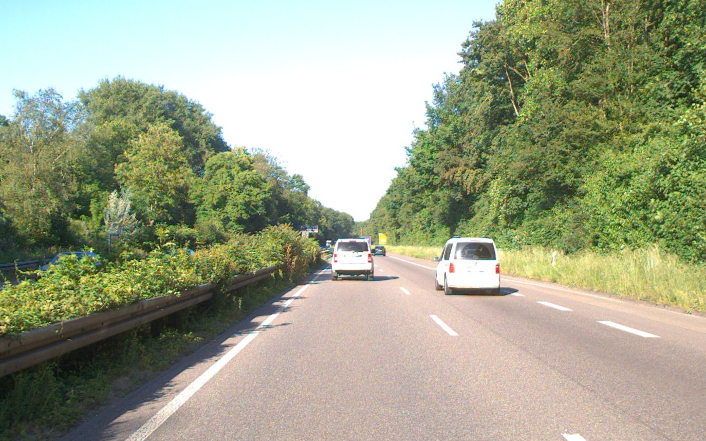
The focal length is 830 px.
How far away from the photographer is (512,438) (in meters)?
6.62

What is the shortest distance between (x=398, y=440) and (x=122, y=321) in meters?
4.65

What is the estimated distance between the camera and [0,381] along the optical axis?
7.21 m

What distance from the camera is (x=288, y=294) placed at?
25048mm

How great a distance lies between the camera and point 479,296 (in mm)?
24910

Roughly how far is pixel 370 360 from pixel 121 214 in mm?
67909

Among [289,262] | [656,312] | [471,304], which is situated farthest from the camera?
[289,262]

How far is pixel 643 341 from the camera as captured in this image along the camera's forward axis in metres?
13.8

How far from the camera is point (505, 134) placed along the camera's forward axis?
6223 centimetres

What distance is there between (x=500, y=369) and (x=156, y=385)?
13.9ft

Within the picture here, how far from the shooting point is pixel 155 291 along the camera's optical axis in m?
12.4

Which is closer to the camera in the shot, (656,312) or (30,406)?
(30,406)

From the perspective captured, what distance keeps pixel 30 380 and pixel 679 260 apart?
2348cm

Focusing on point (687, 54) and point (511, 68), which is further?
point (511, 68)

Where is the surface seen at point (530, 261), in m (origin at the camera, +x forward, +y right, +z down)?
(40.91, 8.77, 1.95)

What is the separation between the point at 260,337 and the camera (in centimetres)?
1358

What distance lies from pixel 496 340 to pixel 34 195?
5351cm

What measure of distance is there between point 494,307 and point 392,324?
17.0 feet

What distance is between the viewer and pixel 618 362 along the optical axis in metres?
11.2

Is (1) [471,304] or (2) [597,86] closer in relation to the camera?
(1) [471,304]

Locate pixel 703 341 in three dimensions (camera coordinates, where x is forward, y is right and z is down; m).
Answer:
(13.73, 5.88, 1.93)

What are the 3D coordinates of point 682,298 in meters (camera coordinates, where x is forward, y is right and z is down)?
(21.24, 8.52, 1.94)

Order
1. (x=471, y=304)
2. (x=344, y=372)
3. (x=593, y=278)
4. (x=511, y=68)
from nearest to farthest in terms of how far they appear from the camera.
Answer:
(x=344, y=372)
(x=471, y=304)
(x=593, y=278)
(x=511, y=68)
